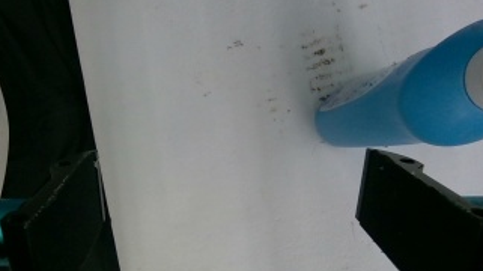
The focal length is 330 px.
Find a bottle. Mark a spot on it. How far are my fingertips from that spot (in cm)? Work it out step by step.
Where the fingertips would meet: pixel (221, 166), depth: about 11.2 cm
Bottle: pixel (435, 100), depth: about 15.4 cm
Ahead = object depth - fingertip depth = 15.4 - 11.2 = 4.2 cm
Right of the fingertips: about 10.5 cm
Down from the fingertips: about -2.9 cm
Distance = sqrt(ahead^2 + right^2 + down^2) = sqrt(4.2^2 + 10.5^2 + (-2.9)^2) = 11.7 cm
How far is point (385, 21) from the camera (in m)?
0.32
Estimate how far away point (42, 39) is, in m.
0.36
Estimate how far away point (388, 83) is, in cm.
18.2
